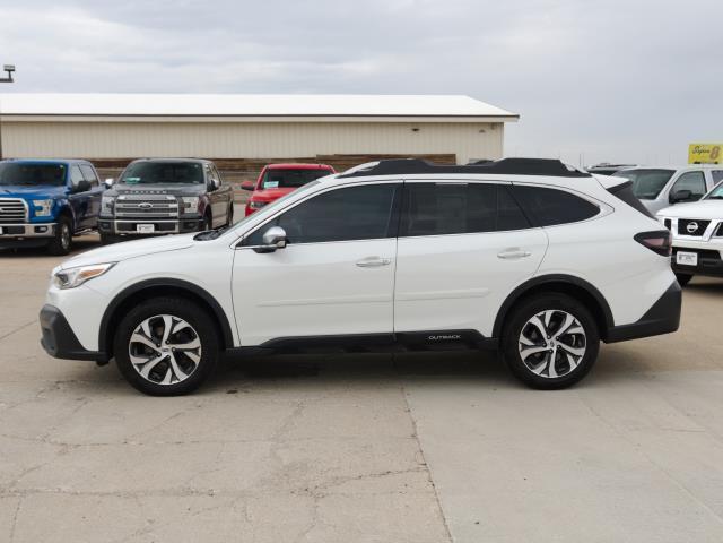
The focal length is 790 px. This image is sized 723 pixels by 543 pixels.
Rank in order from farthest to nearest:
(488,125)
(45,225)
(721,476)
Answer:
(488,125) > (45,225) > (721,476)

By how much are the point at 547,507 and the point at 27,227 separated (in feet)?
43.9

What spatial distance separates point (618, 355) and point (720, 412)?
1784mm

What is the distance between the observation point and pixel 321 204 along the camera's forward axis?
6062 mm

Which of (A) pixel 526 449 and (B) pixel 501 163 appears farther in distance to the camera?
(B) pixel 501 163

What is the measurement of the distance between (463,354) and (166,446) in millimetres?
3284

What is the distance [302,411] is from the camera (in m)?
5.59

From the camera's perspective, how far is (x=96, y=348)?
231 inches

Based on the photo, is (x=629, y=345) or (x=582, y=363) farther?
(x=629, y=345)

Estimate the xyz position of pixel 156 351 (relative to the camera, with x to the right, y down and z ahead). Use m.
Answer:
(-1.52, 0.59, 5.89)

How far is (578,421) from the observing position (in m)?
5.38

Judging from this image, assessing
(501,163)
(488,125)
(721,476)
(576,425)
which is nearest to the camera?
(721,476)

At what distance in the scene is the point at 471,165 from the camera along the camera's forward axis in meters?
6.43

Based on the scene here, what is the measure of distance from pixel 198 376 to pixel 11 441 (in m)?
1.38

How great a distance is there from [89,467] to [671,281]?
4415 millimetres

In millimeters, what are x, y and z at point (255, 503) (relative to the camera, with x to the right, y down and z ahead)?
(-532, 1170, 3996)

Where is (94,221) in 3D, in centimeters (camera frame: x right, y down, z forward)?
(-582, -110, 1728)

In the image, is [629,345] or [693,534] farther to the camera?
[629,345]

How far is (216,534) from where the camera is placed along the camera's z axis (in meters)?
3.66

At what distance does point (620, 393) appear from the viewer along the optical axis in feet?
20.1

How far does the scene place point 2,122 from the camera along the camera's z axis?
34.3 m

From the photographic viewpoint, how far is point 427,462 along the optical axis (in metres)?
4.57

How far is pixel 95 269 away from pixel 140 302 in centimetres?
41
